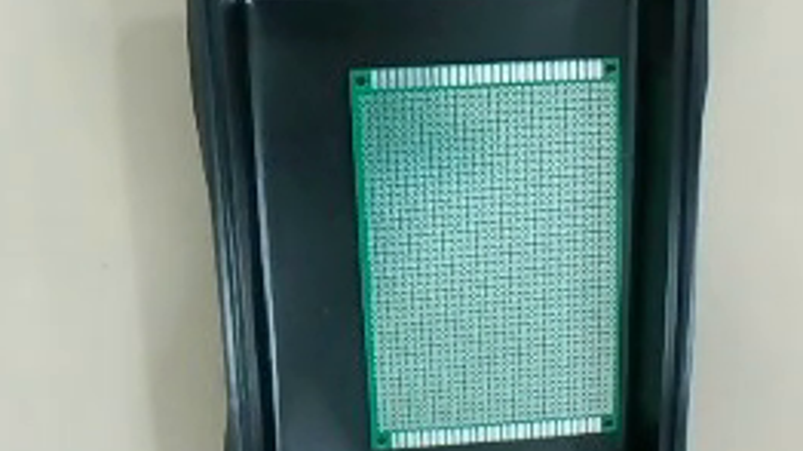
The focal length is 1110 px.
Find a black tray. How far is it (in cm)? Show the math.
Location: (228, 256)
Opposite edges: (218, 266), (693, 246)
Apparent size = sqrt((693 - 218)^2 + (266 - 246)^2) = 475 px
Actual size: about 13.1 cm
Depth = focal length * actual size / apparent size = 1110 * 13.1 / 475 = 30.6 cm
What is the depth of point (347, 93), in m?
0.313
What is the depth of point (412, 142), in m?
0.318
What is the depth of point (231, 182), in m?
0.288
